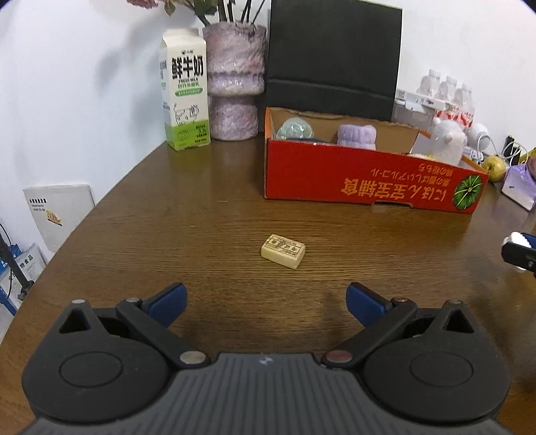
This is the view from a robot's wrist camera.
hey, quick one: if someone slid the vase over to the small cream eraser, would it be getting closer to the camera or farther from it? Closer
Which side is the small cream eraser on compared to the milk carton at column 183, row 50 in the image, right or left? Right
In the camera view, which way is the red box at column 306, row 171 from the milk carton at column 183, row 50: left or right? Right
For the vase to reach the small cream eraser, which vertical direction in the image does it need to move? Down
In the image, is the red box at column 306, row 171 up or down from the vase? Down
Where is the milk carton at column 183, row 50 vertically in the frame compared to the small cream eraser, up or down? Up
